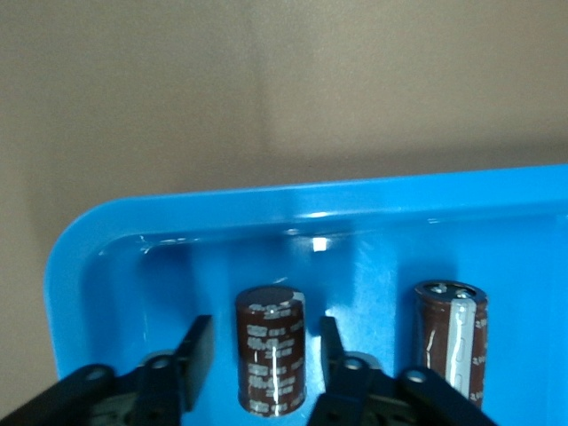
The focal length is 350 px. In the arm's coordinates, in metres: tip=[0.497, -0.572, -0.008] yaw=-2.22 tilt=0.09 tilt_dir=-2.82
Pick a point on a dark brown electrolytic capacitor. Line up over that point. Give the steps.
Dark brown electrolytic capacitor: pixel (271, 330)
Going straight down, the gripper lands at: (265, 346)
Gap right in the picture ≈ 0.003 m
Gap up in the picture ≈ 0.022 m
Picture right, in the arm's axes = (cos(yaw), sin(yaw)) = (cos(-2.22), sin(-2.22)) = (-0.605, -0.797)
Picture up, in the arm's axes = (-sin(yaw), cos(yaw)) = (0.797, -0.605)
Move = gap right × picture right + gap up × picture up = 0.003 × (-0.605, -0.797) + 0.022 × (0.797, -0.605) = (0.016, -0.016) m
New position = tip + move = (0.497, -0.572) + (0.016, -0.016) = (0.513, -0.588) m
Length of the move = √(0.016² + (-0.016)²) = 0.023 m
Lined up before moving (within 0.02 m)? 0.023 ≥ 0.02, so no
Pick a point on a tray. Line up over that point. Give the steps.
Tray: pixel (145, 264)
Going straight down, the gripper lands at: (265, 346)
Gap right in the picture ≈ -0.053 m
Gap up in the picture ≈ 0.043 m
Picture right, in the arm's axes = (cos(yaw), sin(yaw)) = (cos(-2.22), sin(-2.22)) = (-0.605, -0.797)
Picture up, in the arm's axes = (-sin(yaw), cos(yaw)) = (0.797, -0.605)
Move = gap right × picture right + gap up × picture up = -0.053 × (-0.605, -0.797) + 0.043 × (0.797, -0.605) = (0.066, 0.016) m
New position = tip + move = (0.497, -0.572) + (0.066, 0.016) = (0.563, -0.556) m
Length of the move = √(0.066² + 0.016²) = 0.068 m
Lined up before moving (within 0.02 m)? 0.068 ≥ 0.02, so no
